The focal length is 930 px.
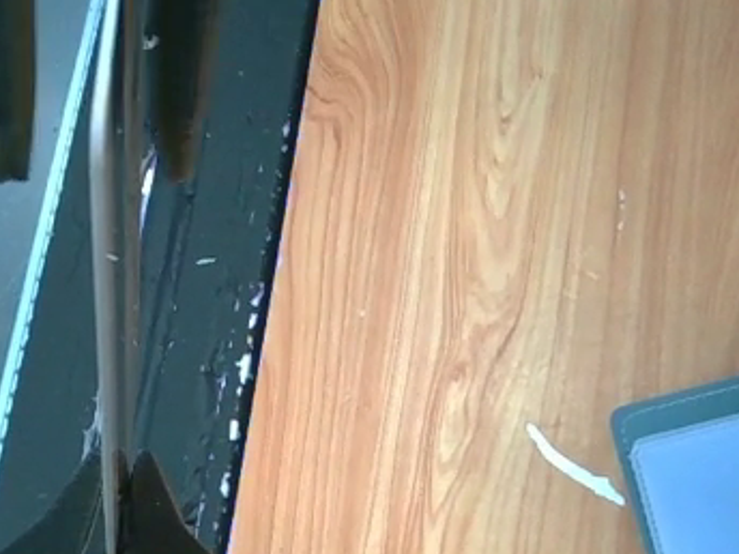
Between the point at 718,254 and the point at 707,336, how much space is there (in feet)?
0.08

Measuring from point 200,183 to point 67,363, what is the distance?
93 mm

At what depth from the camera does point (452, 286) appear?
31.3 centimetres

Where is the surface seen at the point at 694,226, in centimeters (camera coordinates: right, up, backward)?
(8.8, 1.3, -28.9)

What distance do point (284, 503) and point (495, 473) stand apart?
0.07m

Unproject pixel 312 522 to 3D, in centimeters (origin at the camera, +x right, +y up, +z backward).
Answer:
(-1.9, -8.1, -30.2)

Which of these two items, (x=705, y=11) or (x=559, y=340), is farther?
(x=705, y=11)

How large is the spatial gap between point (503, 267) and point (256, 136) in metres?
0.12

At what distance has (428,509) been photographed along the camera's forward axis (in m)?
0.29

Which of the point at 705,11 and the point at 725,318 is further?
the point at 705,11

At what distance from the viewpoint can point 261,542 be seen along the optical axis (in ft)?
1.01

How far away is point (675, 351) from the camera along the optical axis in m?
0.28

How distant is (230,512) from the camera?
0.32 metres

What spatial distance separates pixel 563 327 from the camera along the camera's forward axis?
0.960 feet

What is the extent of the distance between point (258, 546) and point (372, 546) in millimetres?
41

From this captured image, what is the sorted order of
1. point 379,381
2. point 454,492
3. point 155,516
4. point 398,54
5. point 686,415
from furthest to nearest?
point 398,54, point 379,381, point 454,492, point 686,415, point 155,516

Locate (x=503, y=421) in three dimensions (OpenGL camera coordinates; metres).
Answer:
(0.038, -0.044, -0.289)

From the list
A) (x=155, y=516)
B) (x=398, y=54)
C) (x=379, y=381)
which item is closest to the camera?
(x=155, y=516)

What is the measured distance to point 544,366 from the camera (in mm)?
291

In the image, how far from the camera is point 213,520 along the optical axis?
31.7 centimetres

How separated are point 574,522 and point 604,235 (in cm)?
8.6

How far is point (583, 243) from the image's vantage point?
0.30m

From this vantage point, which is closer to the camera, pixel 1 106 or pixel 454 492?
pixel 1 106
